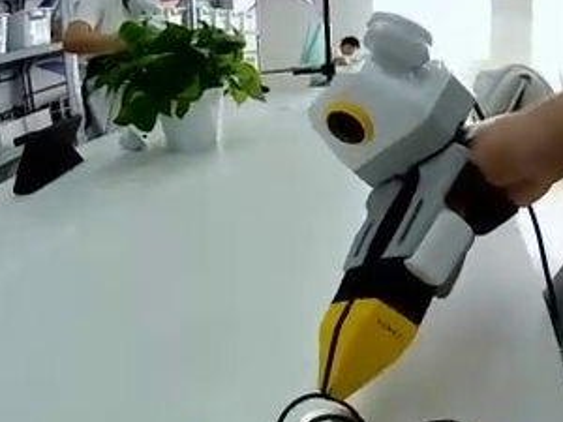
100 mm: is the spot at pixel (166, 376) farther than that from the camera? Yes.
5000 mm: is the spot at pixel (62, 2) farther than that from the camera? No.
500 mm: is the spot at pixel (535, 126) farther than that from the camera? No.
